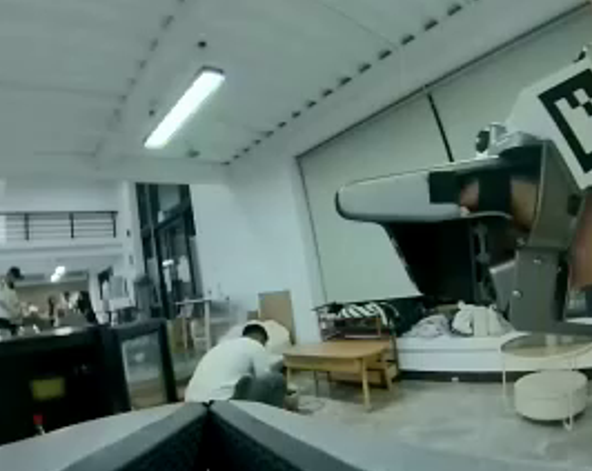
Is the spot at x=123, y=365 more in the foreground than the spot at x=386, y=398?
Yes
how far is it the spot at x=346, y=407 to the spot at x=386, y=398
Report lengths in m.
0.36 m
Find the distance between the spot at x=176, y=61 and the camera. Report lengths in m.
2.31 m
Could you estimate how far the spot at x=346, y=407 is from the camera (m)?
2.72 m
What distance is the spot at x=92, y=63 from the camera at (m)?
2.11 m
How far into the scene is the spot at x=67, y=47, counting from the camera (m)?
1.85 m
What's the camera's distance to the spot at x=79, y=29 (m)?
1.74 m
